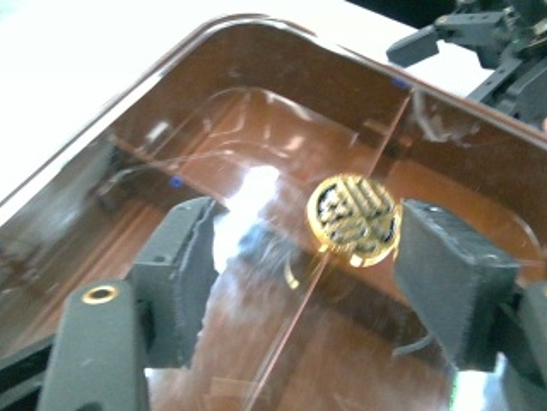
Q1. Tell me how far into the scene point column 202, row 45 sits, measured from the camera. I need it in meters. Just the number.
A1. 0.218

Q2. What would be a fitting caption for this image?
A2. A gripper closes in on a round golden ornament in a glossy brown tray.

Q3. Please tell me whether point column 35, row 45 or the point near column 510, row 172 is farther from the camera.
A3. point column 35, row 45

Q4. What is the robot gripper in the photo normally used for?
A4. Grasping and holding objects

Q5. How far is point column 43, row 93 from where the picture was taken? I need it in meters. Just the number.
A5. 0.261

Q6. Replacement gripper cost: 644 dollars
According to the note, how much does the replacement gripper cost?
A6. 644 dollars

Q7. camera to point column 137, row 91 distance pls
I need it in meters. Just the number.
A7. 0.192

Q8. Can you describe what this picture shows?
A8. Two dark gripper fingers reach into a shiny brown plastic tray on either side of a round gold-coloured ornament with a dark pattern.

